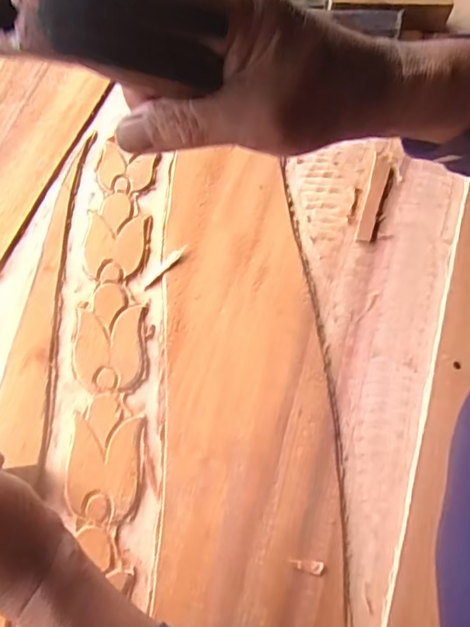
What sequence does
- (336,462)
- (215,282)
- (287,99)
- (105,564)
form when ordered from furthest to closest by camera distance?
(215,282) > (336,462) > (105,564) > (287,99)

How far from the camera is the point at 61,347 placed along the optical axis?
434 millimetres

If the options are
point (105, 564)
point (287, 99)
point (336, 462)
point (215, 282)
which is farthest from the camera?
point (215, 282)

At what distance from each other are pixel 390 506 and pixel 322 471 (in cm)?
5.2

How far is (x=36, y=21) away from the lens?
0.155 meters

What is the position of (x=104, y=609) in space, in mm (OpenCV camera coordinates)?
(-64, 142, 275)

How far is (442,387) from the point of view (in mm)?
446

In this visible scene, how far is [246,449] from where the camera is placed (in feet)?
1.355

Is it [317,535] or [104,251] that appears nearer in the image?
[317,535]

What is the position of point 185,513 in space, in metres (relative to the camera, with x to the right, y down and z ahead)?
(-0.035, 0.138, 0.393)

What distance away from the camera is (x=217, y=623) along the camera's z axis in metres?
0.377

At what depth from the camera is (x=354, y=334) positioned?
0.460 meters

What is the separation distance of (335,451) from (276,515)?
64 mm

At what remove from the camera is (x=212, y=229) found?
48.1 cm

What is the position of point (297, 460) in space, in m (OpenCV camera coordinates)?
(0.044, 0.106, 0.416)

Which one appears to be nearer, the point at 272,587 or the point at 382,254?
the point at 272,587

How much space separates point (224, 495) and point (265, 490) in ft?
0.096

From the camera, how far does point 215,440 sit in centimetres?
41.3

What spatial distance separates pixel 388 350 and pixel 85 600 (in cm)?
29.0

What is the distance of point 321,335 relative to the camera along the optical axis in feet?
1.492

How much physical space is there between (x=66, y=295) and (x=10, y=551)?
235mm

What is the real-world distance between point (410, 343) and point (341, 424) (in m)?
0.091
